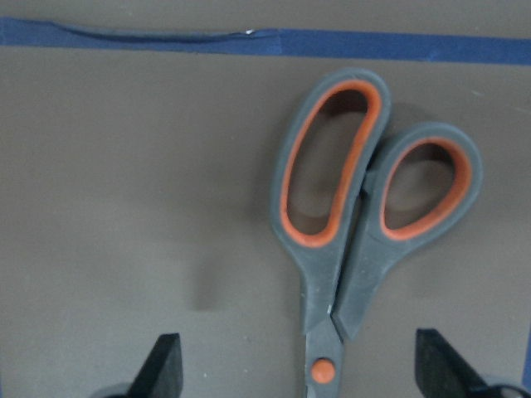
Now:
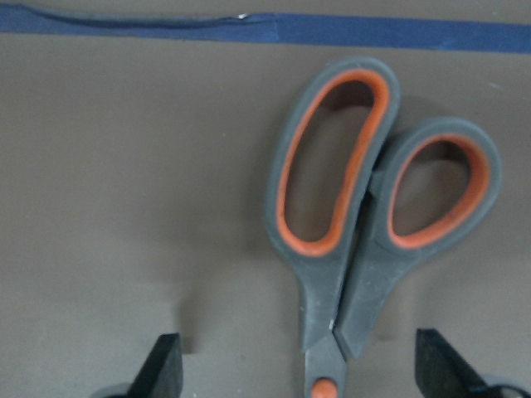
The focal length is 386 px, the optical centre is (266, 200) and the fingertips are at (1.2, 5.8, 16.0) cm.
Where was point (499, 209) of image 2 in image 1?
[480, 204]
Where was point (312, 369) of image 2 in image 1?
[312, 350]
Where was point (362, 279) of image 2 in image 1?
[358, 268]
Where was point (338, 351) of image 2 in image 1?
[336, 333]
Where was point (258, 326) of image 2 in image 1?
[262, 311]
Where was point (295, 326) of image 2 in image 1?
[296, 311]
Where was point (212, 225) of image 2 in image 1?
[222, 218]
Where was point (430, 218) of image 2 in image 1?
[418, 213]
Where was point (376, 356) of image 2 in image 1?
[370, 339]
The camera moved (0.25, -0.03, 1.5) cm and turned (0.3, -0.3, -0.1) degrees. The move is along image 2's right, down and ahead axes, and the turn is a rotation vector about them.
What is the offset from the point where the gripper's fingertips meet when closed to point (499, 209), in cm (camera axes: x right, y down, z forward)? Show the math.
Match in image 1: (480, 204)
Lens distortion: small
Corrected for the turn = (480, 204) rotated by (-0.3, 0.3, 0.1) degrees = (483, 206)
Shift in x = 483 − 499 = -16 px
Pixels from centre = 483 − 266 = 217 px
Depth = (focal length × move right − pixels from centre × move ahead) / shift = (386 × 0.25 − 217 × 1.5) / (-16) = (96.5 − 325.5) / (-16) = -229 / (-16) = 14.3 cm
Right of the camera = (x − centre x) × depth / focal length = (499 − 266) × 14.3 / 386 = 8.6 cm
Down from the camera = (y − centre y) × depth / focal length = (209 − 200) × 14.3 / 386 = 0.3 cm
Offset = (right, down, depth) − fingertips = (8.6, 0.3, 14.3) − (1.2, 5.8, 16.0) = (7.4, -5.5, -1.7) cm
Is that point where the fingertips would close? no
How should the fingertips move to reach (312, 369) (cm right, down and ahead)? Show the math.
Match in image 1: (312, 350)
Lens distortion: small
Corrected for the turn = (312, 350) rotated by (-0.3, 0.3, 0.1) degrees = (314, 353)
Shift in y = 353 − 369 = -16 px
Pixels from centre = 353 − 200 = 153 px
Depth = (focal length × move down − pixels from centre × move ahead) / shift = (386 × (-0.03) − 153 × 1.5) / (-16) = (-11.58 − 229.5) / (-16) = -241.08 / (-16) = 15.1 cm
Right of the camera = (x − centre x) × depth / focal length = (312 − 266) × 15.1 / 386 = 1.8 cm
Down from the camera = (y − centre y) × depth / focal length = (369 − 200) × 15.1 / 386 = 6.6 cm
Offset = (right, down, depth) − fingertips = (1.8, 6.6, 15.1) − (1.2, 5.8, 16.0) = (0.6, 0.8, -0.9) cm
Is that point where the fingertips would close? yes
